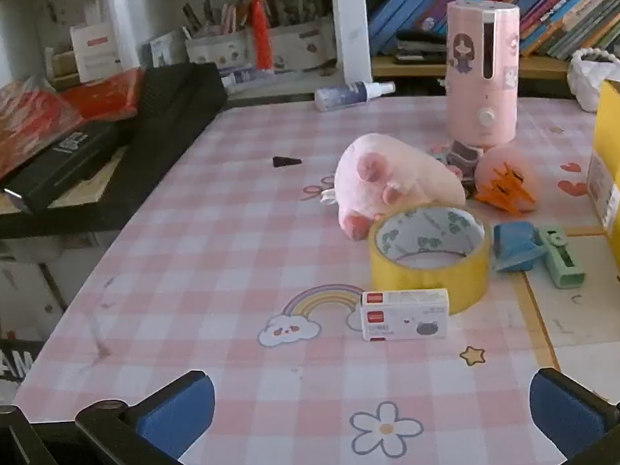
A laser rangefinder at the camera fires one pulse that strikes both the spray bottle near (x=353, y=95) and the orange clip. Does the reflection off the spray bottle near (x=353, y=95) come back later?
Yes
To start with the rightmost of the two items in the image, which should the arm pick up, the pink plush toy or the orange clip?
The orange clip
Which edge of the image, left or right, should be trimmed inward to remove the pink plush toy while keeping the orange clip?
Left
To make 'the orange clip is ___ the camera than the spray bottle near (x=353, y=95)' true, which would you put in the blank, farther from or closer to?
Closer to
